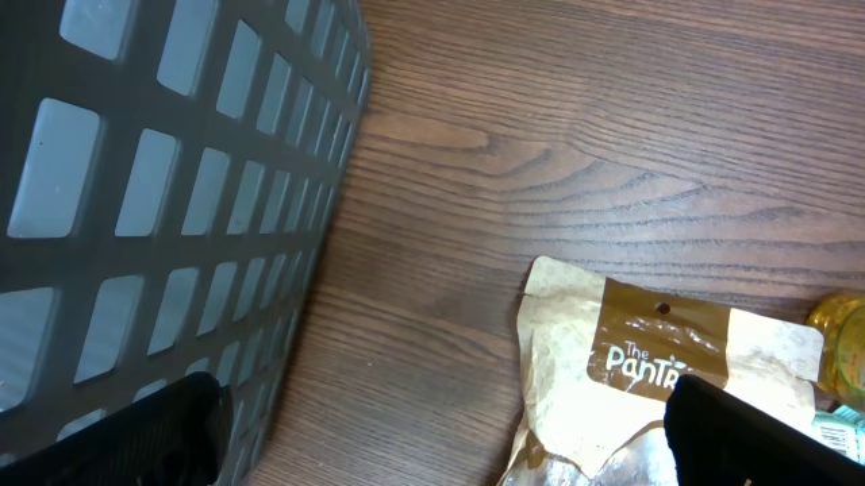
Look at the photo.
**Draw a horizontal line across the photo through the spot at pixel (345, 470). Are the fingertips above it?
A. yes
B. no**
A.

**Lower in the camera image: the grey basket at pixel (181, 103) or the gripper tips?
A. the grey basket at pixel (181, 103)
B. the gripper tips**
B.

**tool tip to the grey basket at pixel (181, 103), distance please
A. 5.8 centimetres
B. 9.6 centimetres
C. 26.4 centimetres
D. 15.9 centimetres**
B.

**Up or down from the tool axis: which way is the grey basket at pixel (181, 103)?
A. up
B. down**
A.

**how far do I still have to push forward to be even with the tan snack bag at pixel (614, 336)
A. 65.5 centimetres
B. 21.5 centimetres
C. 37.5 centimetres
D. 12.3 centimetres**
D.

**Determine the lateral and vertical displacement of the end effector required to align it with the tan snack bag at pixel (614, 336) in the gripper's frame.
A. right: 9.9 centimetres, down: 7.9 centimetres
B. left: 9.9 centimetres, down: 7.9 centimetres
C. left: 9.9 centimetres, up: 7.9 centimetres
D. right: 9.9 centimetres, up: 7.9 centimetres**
A.

